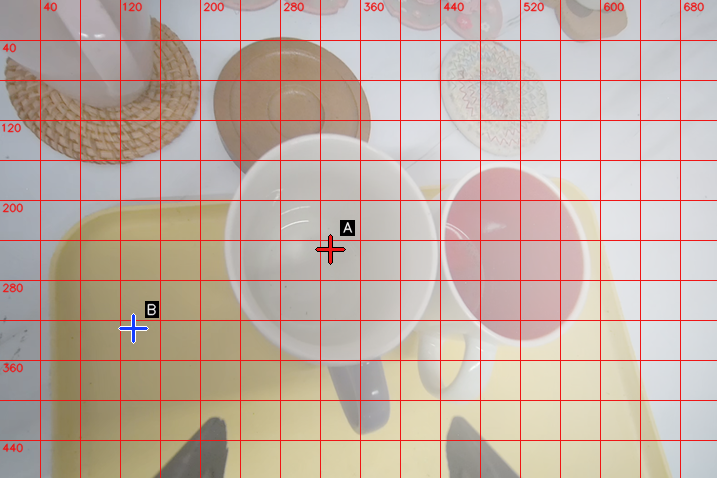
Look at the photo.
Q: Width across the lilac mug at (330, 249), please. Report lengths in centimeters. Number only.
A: 9
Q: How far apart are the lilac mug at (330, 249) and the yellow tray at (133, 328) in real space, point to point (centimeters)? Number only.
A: 12
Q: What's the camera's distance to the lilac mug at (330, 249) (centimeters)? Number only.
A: 20
